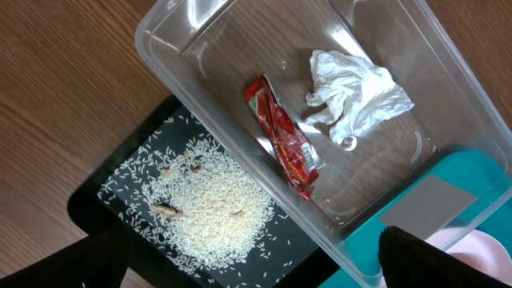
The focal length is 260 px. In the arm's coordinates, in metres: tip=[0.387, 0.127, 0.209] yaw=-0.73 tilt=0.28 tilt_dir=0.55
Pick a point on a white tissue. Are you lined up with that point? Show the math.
White tissue: at (360, 92)
Spot straight below the gripper: (244, 158)
Offset right in the image ≈ 0.111 m
Offset up in the image ≈ 0.055 m
Image right, in the arm's axes = (cos(yaw), sin(yaw)) = (cos(-0.73), sin(-0.73)) = (0.745, -0.667)
Image up, in the arm's axes = (-sin(yaw), cos(yaw)) = (0.667, 0.745)
Move = offset right × image right + offset up × image up = 0.111 × (0.745, -0.667) + 0.055 × (0.667, 0.745) = (0.119, -0.033) m
New position = tip + move = (0.387, 0.127) + (0.119, -0.033) = (0.506, 0.094) m
Distance to move = √(0.119² + (-0.033)²) = 0.123 m
Lined up (within 0.02 m)? 0.123 ≥ 0.02, so no
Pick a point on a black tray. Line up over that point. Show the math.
Black tray: at (94, 215)
Spot straight below the gripper: (244, 158)
Offset right in the image ≈ -0.170 m
Offset up in the image ≈ -0.084 m
Image right, in the arm's axes = (cos(yaw), sin(yaw)) = (cos(-0.73), sin(-0.73)) = (0.745, -0.667)
Image up, in the arm's axes = (-sin(yaw), cos(yaw)) = (0.667, 0.745)
Move = offset right × image right + offset up × image up = -0.170 × (0.745, -0.667) + (-0.084) × (0.667, 0.745) = (-0.183, 0.051) m
New position = tip + move = (0.387, 0.127) + (-0.183, 0.051) = (0.204, 0.178) m
Distance to move = √((-0.183)² + 0.051²) = 0.190 m
Lined up to begin with (within 0.02 m)? 0.190 ≥ 0.02, so no
